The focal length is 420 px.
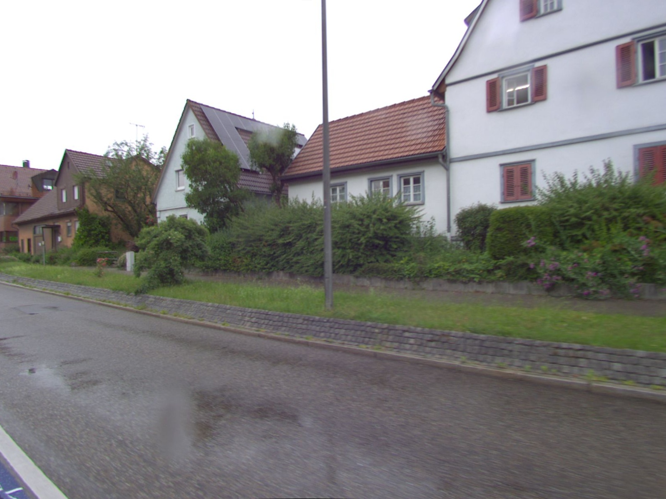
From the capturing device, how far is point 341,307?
761 cm

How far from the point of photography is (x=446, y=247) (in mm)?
11993

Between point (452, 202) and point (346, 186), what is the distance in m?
4.21

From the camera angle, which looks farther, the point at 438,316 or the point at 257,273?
the point at 257,273

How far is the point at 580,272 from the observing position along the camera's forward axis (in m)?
8.51

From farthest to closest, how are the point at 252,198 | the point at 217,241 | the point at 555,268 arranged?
the point at 252,198 → the point at 217,241 → the point at 555,268

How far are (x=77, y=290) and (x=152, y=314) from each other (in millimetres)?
5736

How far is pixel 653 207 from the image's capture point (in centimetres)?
895

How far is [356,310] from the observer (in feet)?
24.2

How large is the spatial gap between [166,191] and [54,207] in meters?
19.2

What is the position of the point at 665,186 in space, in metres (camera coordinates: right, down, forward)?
(6.95, -1.29, 9.12)

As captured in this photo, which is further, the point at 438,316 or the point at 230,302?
the point at 230,302

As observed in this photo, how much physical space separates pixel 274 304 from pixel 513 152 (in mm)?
8351

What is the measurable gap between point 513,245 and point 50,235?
36910 mm

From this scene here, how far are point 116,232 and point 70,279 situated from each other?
61.1ft

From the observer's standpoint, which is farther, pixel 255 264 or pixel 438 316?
pixel 255 264

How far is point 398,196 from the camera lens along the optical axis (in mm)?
12401

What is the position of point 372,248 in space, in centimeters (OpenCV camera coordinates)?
(112, -4, 1186)

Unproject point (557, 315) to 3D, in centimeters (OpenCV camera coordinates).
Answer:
(322, 92, 617)

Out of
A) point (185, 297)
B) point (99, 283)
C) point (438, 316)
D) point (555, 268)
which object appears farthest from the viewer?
point (99, 283)

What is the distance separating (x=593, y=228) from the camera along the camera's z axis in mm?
9320

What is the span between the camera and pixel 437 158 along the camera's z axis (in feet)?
43.7

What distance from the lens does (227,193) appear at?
54.7 feet
